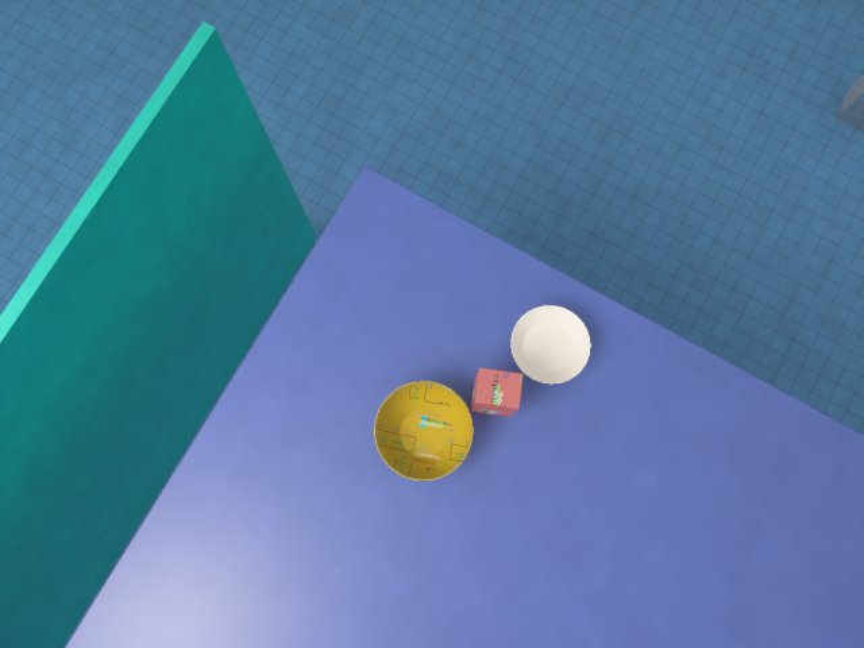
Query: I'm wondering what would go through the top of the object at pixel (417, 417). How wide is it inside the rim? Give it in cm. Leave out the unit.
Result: 13
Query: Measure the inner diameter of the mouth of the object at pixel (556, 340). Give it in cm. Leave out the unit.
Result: 11
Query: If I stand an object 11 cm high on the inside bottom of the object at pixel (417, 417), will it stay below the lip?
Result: No
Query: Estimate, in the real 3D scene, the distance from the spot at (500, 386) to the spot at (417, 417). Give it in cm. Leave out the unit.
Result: 17
